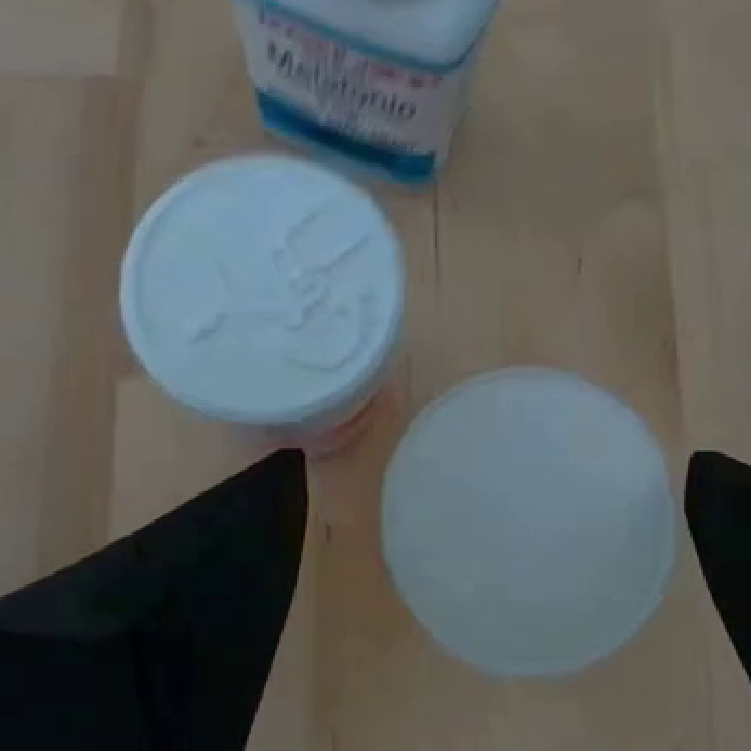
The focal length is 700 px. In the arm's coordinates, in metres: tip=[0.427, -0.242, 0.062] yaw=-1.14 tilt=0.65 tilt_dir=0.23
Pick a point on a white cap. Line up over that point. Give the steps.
White cap: at (529, 503)
Where the gripper would land: (508, 489)
Offset right in the image: about 0.002 m
Offset up in the image: about -0.003 m
Image right, in the arm's axes = (cos(yaw), sin(yaw)) = (cos(-1.14), sin(-1.14)) = (0.418, -0.909)
Image up, in the arm's axes = (-sin(yaw), cos(yaw)) = (0.909, 0.418)
Move = offset right * image right + offset up * image up = 0.002 * (0.418, -0.909) + (-0.003) * (0.909, 0.418) = (-0.002, -0.003) m
Goal = tip + move = (0.427, -0.242) + (-0.002, -0.003) = (0.425, -0.245) m
Length of the move = sqrt((-0.002)^2 + (-0.003)^2) = 0.004 m
Lined up before moving (within 0.02 m)? 0.004 < 0.02, so yes
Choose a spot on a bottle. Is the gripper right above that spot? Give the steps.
Bottle: at (360, 37)
Where the gripper would land: (508, 489)
Offset right in the image: about -0.025 m
Offset up in the image: about 0.080 m
Image right, in the arm's axes = (cos(yaw), sin(yaw)) = (cos(-1.14), sin(-1.14)) = (0.418, -0.909)
Image up, in the arm's axes = (-sin(yaw), cos(yaw)) = (0.909, 0.418)
Move = offset right * image right + offset up * image up = -0.025 * (0.418, -0.909) + 0.080 * (0.909, 0.418) = (0.062, 0.056) m
Goal = tip + move = (0.427, -0.242) + (0.062, 0.056) = (0.489, -0.186) m
Length of the move = sqrt(0.062^2 + 0.056^2) = 0.084 m
Lined up (within 0.02 m)? 0.084 >= 0.02, so no
